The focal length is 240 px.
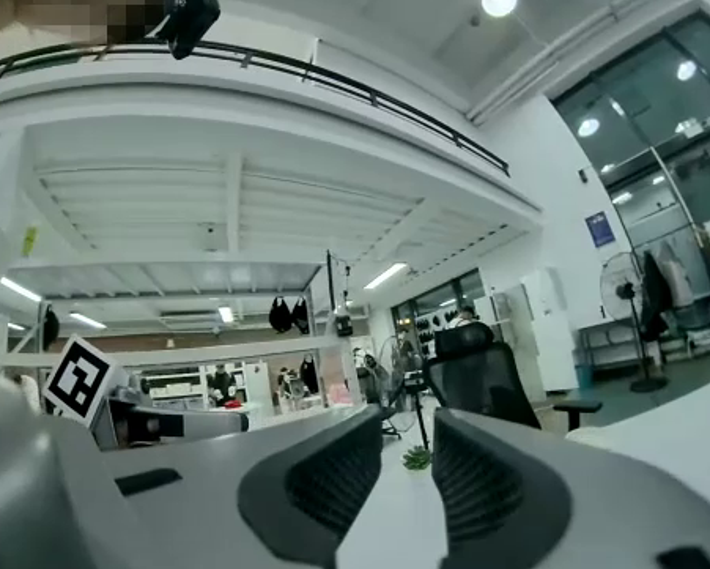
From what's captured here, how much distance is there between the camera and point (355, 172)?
65.09 inches

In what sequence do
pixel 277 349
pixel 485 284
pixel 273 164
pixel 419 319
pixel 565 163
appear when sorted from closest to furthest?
pixel 277 349 → pixel 273 164 → pixel 565 163 → pixel 485 284 → pixel 419 319

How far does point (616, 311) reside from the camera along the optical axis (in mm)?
1715

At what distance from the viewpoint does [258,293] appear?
1590mm

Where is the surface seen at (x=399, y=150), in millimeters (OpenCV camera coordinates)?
(299, -1021, 1655)

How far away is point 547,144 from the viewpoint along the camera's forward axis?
8.237ft

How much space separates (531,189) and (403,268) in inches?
91.64

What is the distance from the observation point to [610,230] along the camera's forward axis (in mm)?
1834

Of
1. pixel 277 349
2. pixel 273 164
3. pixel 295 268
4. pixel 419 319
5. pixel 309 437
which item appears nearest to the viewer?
pixel 309 437

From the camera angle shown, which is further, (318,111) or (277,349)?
(318,111)

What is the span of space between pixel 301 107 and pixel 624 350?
3951mm

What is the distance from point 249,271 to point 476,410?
4.356ft

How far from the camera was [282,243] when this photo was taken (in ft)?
9.618

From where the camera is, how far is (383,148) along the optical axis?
1.582 meters

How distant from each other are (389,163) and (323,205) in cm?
97.6

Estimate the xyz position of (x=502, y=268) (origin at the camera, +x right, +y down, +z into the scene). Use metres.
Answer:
(2.326, -0.274, 3.283)

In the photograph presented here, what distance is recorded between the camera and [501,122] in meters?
3.165

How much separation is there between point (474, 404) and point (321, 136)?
172.8 cm

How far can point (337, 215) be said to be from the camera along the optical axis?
257.2 centimetres

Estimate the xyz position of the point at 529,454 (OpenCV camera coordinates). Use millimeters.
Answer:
(47, 49, 46)

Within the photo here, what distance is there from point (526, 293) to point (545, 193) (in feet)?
5.069

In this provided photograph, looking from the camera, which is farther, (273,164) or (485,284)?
(485,284)

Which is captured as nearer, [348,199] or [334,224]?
[348,199]
